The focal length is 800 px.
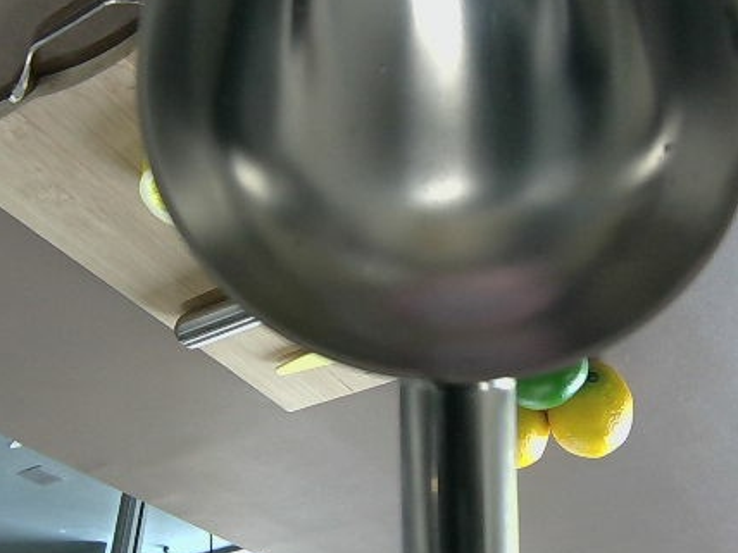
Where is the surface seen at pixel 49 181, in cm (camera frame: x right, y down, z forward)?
(-17.4, -5.2, 43.6)

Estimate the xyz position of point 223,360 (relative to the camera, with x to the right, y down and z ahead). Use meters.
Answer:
(-0.105, 0.061, 0.580)

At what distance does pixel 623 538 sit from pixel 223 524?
1.514ft

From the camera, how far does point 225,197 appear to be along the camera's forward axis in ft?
0.36

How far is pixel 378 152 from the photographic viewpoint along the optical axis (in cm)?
10.0

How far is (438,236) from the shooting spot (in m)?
0.10

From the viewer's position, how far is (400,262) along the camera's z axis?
0.10 m

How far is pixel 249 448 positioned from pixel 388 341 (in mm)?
650

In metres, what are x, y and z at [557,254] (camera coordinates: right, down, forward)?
(0.025, -0.003, 0.104)

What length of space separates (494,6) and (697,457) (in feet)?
2.49

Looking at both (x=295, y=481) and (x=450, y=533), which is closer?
(x=450, y=533)

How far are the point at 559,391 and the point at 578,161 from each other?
1.576 feet

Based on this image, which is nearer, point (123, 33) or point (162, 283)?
point (123, 33)

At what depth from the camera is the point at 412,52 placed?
3.83 inches

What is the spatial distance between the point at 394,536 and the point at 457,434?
853 mm

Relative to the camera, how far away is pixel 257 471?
76.8 centimetres

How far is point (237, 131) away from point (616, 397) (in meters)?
0.53

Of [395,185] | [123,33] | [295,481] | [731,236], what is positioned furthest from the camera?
[295,481]

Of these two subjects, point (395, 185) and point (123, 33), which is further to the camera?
point (123, 33)

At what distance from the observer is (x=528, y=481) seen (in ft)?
2.62

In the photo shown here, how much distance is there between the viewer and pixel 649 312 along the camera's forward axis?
0.391 ft

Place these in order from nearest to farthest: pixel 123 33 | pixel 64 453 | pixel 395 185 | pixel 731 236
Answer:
1. pixel 395 185
2. pixel 123 33
3. pixel 731 236
4. pixel 64 453

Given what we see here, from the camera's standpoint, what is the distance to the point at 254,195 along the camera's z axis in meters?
0.11
